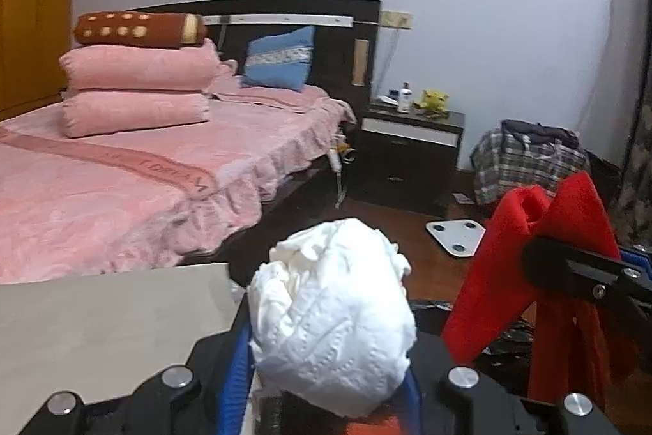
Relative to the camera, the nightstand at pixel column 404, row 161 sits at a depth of 182 centimetres.
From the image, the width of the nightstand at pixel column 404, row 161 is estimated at 50 centimetres.
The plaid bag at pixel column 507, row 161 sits 173 centimetres from the camera.
